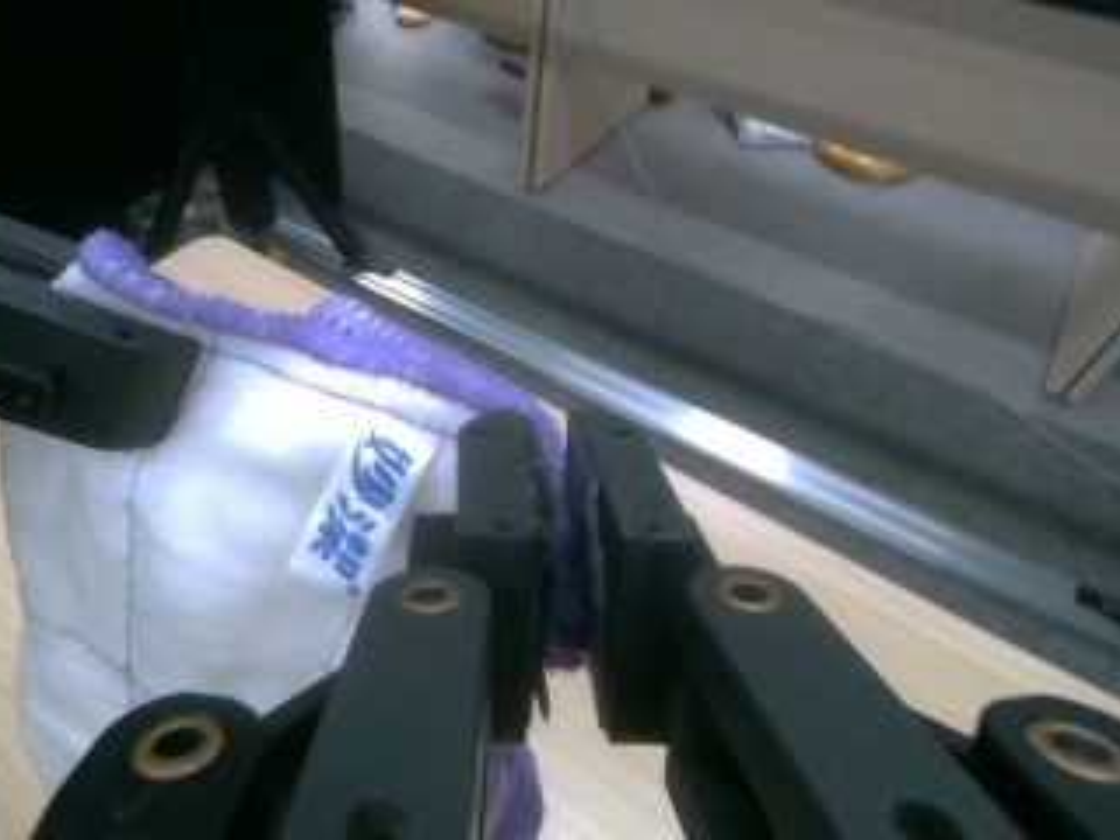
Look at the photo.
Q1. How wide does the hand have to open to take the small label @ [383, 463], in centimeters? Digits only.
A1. 1.3

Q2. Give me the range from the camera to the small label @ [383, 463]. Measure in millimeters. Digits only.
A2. 126

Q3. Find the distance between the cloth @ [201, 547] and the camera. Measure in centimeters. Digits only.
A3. 13.4

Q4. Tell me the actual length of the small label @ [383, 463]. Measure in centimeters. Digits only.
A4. 3.2

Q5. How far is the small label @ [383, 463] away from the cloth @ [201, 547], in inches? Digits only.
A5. 1.5

